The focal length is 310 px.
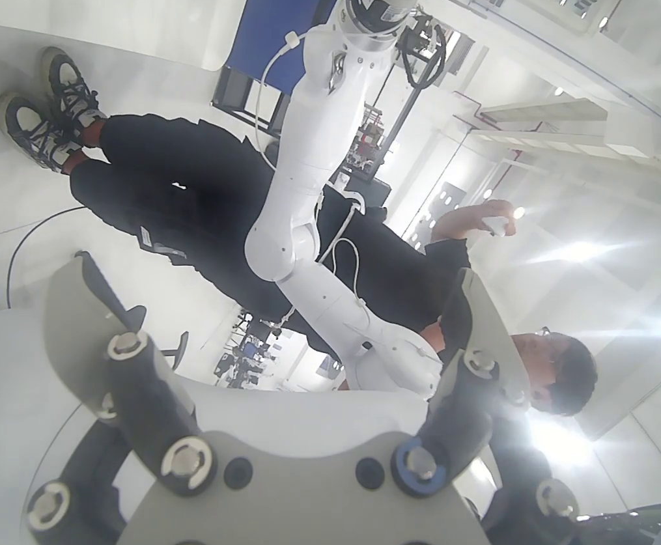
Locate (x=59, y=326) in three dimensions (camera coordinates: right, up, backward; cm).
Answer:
(-6.8, -1.4, -7.2)

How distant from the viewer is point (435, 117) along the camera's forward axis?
272.79 inches

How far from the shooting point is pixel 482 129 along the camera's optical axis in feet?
23.61

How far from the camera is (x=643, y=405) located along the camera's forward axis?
4670 millimetres

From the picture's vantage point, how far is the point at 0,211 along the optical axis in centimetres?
88.7

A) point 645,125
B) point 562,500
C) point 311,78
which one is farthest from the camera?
point 645,125

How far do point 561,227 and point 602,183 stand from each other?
0.98 metres

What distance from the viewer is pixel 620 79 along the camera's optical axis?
15.302 feet

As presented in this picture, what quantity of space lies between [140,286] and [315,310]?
201.2cm

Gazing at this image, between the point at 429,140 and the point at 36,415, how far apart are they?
7.94 m

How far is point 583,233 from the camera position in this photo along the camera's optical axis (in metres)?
5.62

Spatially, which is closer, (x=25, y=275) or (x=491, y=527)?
(x=491, y=527)

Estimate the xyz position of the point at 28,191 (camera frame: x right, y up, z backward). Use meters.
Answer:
(-1.046, 0.279, -0.952)

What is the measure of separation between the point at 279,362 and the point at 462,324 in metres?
6.76

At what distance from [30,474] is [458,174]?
8.21 m

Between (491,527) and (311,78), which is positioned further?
(311,78)

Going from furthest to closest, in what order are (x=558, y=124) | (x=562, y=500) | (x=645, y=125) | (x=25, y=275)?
(x=558, y=124)
(x=645, y=125)
(x=25, y=275)
(x=562, y=500)

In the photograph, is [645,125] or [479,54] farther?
[479,54]

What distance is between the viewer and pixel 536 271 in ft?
20.02

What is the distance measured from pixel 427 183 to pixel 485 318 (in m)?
7.91

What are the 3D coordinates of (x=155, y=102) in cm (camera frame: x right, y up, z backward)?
(-80.2, 78.2, -132.1)

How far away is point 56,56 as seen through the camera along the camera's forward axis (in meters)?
0.79

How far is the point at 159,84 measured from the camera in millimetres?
1290
